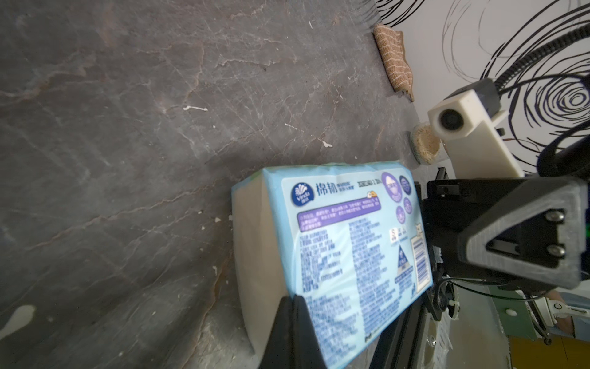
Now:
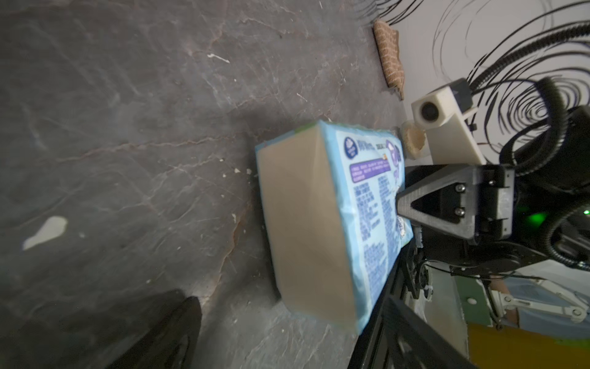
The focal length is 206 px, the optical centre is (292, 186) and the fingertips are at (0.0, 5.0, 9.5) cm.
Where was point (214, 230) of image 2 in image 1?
[192, 287]
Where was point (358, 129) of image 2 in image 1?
[332, 167]
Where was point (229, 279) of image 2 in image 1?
[210, 336]
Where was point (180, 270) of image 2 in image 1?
[156, 336]
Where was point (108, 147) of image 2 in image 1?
[77, 225]
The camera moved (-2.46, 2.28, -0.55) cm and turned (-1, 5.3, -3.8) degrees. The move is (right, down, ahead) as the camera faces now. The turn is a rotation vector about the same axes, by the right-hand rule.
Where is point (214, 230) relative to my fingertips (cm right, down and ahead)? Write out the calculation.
In image 1: (192, 287)
Lens distortion: small
Without the rotation = (192, 287) rotated by (1, -5.3, 3.8) degrees = (161, 280)
Parallax in x = 161 − 214 = -53 px
Pixels from centre = 161 − 292 = -131 px
Depth = (focal length × move right − pixels from centre × move ahead) / parallax = (206 × (-2.46) − (-131) × (-0.55)) / (-53) = (-506.76 − 72.05) / (-53) = -578.81 / (-53) = 10.9 cm
Right of the camera = (x − centre x) × depth / focal length = (214 − 292) × 10.9 / 206 = -4.1 cm
Down from the camera = (y − centre y) × depth / focal length = (230 − 186) × 10.9 / 206 = 2.3 cm
Offset = (right, down, depth) − fingertips = (-4.1, 2.3, 10.9) − (0.0, 5.0, 9.5) = (-4.1, -2.7, 1.4) cm
If I closed now, would that point be between the fingertips? no
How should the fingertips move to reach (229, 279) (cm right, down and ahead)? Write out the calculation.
In image 1: (210, 336)
Lens distortion: small
Without the rotation = (210, 336) rotated by (1, -5.3, 3.8) degrees = (178, 331)
Parallax in y = 331 − 279 = 52 px
Pixels from centre = 331 − 186 = 145 px
Depth = (focal length × move down − pixels from centre × move ahead) / parallax = (206 × 2.28 − 145 × (-0.55)) / 52 = (469.68 − (-79.75)) / 52 = 549.43 / 52 = 10.6 cm
Right of the camera ≈ -3.3 cm
Down from the camera ≈ 4.4 cm
Offset = (right, down, depth) − fingertips = (-3.3, 4.4, 10.6) − (0.0, 5.0, 9.5) = (-3.3, -0.6, 1.1) cm
If I closed now, would that point be between the fingertips? maybe
